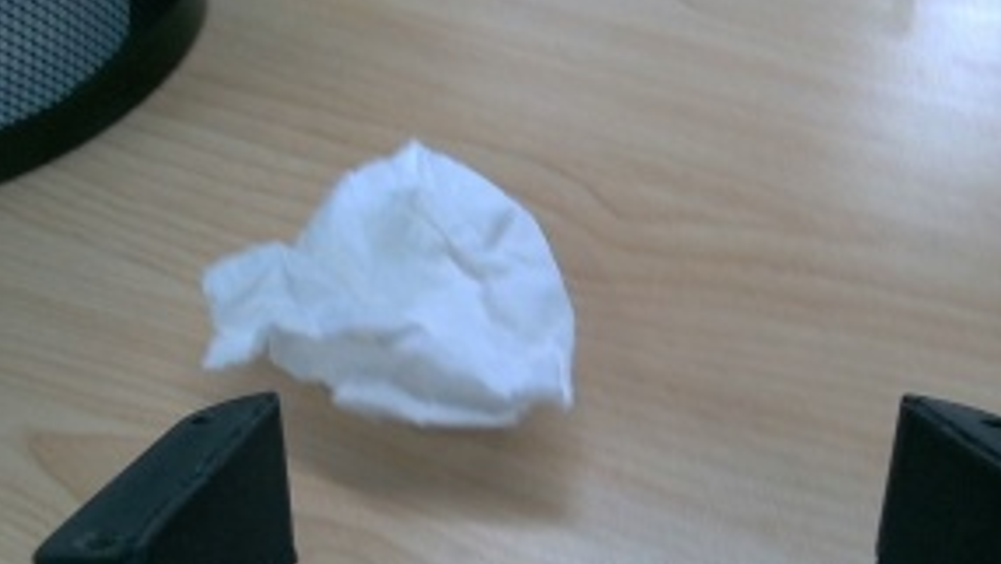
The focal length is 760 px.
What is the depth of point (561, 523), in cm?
15.8
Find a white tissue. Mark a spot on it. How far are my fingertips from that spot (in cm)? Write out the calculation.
Where the fingertips would meet: pixel (576, 436), depth ≈ 11.2 cm
White tissue: pixel (411, 313), depth ≈ 15.3 cm
Forward = object depth - fingertip depth = 15.3 - 11.2 = 4.1 cm
Right of the fingertips ≈ -3.0 cm
Down from the fingertips ≈ -2.2 cm
Total distance = √(forward² + right² + down²) = √(4.1² + (-3.0)² + (-2.2)²) = 5.5 cm
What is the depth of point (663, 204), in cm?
20.8
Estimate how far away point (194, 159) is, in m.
0.233
